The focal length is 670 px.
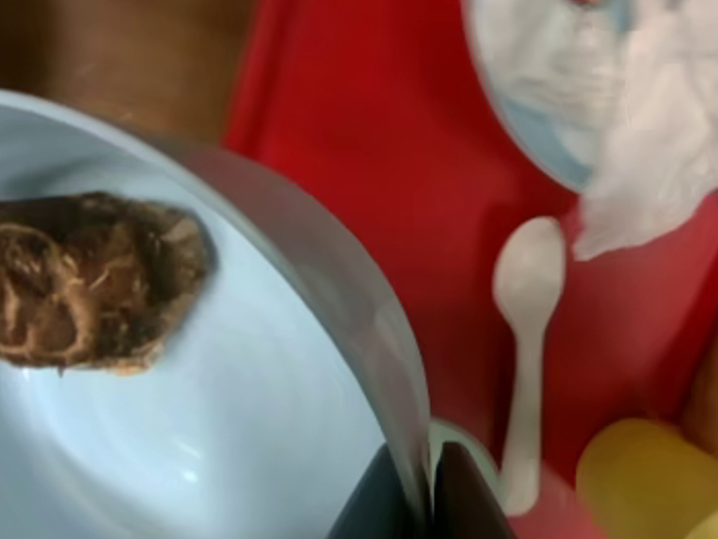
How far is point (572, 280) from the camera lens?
306 mm

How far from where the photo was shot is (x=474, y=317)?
0.30 meters

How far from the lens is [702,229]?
0.31 m

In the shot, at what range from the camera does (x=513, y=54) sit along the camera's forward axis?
24.5 cm

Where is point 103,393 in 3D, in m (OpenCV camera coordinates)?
(-0.053, 0.026, 0.147)

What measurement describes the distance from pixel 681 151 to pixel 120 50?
21.6 centimetres

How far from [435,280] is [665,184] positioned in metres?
0.10

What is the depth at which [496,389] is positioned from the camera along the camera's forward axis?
1.030ft

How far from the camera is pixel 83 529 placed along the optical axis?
0.484 feet

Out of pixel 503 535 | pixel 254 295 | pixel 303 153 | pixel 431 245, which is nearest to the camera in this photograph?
pixel 503 535

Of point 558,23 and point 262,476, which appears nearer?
point 262,476

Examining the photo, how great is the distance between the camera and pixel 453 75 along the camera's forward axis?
26.0 centimetres

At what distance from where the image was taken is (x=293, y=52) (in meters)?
0.24

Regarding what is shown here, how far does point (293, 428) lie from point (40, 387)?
5.5cm

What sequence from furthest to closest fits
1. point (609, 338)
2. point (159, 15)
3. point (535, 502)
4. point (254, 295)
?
1. point (535, 502)
2. point (609, 338)
3. point (159, 15)
4. point (254, 295)

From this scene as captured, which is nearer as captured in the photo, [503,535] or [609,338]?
[503,535]

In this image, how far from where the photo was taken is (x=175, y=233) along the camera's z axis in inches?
5.26

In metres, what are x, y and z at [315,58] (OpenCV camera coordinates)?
(-0.015, -0.078, 0.247)

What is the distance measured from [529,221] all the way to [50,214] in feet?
0.63

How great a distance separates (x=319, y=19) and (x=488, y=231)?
111 mm

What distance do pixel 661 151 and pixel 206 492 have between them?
210mm

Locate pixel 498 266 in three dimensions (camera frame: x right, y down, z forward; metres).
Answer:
(0.060, -0.001, 0.281)
